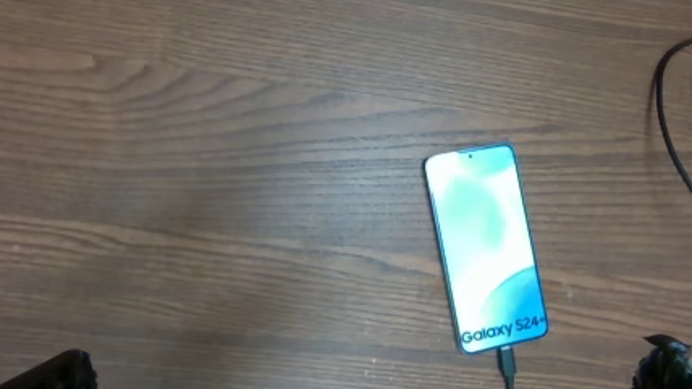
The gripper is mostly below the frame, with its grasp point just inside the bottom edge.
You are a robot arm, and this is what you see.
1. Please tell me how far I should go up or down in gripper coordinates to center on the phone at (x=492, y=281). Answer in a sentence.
It's 17.1 centimeters down in the gripper's frame.
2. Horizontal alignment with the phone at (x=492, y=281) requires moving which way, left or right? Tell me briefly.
Right!
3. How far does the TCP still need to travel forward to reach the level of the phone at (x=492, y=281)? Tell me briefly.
Looks like 27.1 centimeters.
